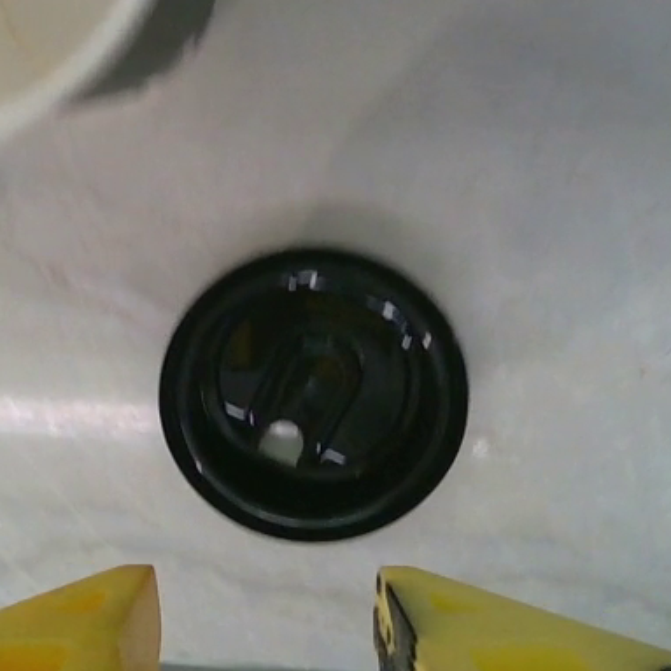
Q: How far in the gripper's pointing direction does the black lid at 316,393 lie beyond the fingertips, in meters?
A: 0.12 m
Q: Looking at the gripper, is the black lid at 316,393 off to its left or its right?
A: right
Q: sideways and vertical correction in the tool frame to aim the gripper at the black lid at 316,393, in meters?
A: 0.02 m right / 0.04 m down
